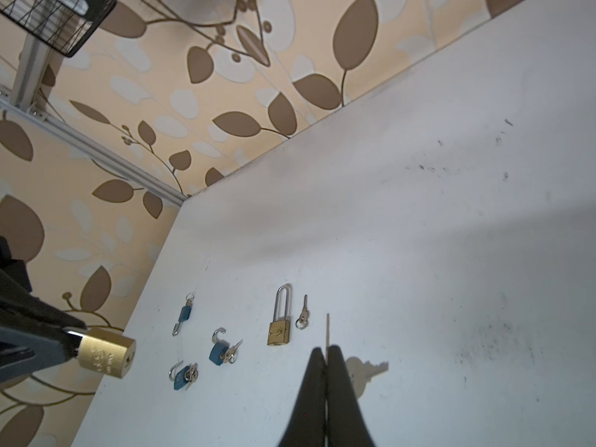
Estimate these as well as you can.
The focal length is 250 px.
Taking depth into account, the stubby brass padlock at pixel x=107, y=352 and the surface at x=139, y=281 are 30.4 inches apart.
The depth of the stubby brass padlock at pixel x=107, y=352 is 6.2 inches.
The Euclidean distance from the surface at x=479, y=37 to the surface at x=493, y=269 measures 13.2 inches.
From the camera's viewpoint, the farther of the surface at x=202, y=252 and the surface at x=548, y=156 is the surface at x=202, y=252.
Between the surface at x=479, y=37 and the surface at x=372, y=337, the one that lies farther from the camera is the surface at x=479, y=37.
